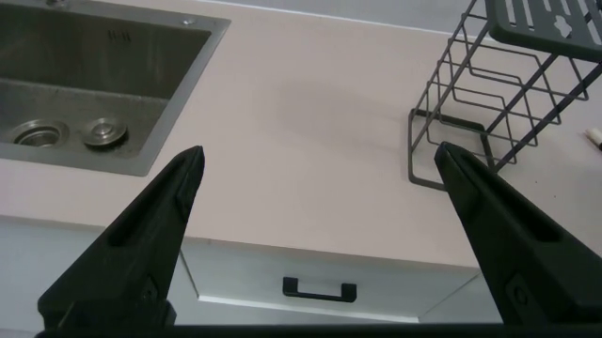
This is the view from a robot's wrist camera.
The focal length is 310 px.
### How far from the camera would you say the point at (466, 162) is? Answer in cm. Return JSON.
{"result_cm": 11.5}

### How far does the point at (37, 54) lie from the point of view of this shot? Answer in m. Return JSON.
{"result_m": 0.666}

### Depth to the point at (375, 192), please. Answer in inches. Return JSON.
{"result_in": 14.9}

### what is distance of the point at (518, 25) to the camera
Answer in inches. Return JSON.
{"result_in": 10.1}

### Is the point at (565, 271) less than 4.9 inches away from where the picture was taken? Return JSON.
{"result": true}

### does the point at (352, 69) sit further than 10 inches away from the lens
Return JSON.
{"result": true}

